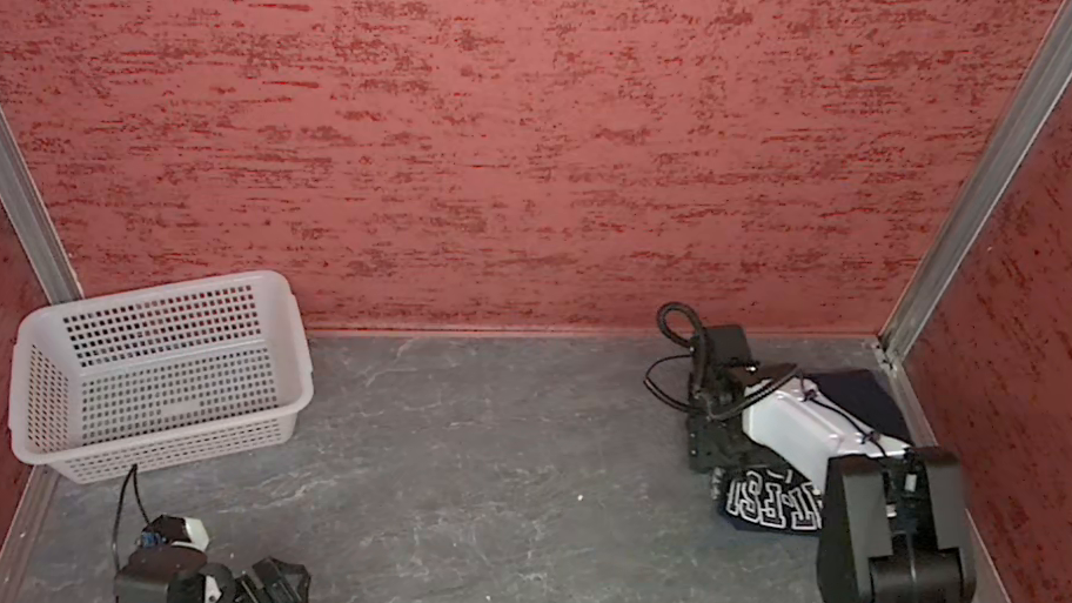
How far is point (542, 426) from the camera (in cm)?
113.9
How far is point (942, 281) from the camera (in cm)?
116.7
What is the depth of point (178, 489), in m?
1.068
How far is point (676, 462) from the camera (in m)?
1.109
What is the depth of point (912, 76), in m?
0.972
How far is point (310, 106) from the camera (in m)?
0.984
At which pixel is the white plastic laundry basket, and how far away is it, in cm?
(112, 384), 116.8 cm
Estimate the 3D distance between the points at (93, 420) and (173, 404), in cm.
10.4
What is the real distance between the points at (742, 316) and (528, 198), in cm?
39.1
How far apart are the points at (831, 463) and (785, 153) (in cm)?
54.7
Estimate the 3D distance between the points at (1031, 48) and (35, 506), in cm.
130.1
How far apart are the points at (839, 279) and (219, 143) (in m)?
0.857
